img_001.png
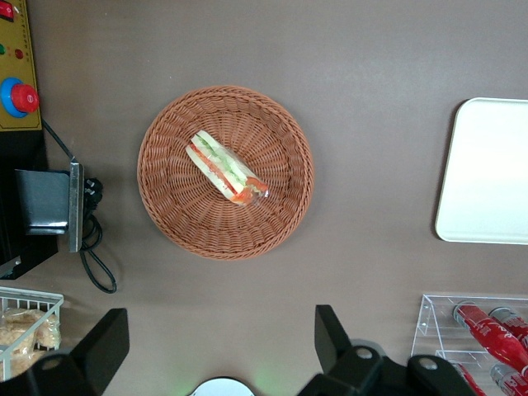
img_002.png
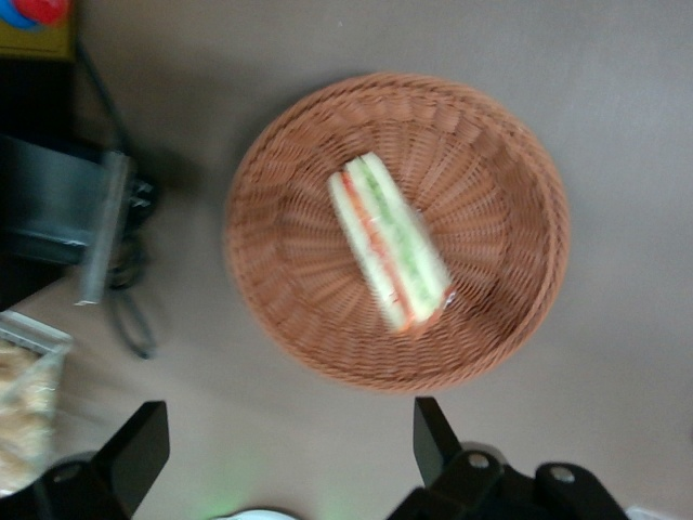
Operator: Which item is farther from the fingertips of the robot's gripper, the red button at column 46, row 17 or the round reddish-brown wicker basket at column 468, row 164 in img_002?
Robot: red button
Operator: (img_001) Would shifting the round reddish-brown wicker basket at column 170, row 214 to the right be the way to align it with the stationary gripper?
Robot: yep
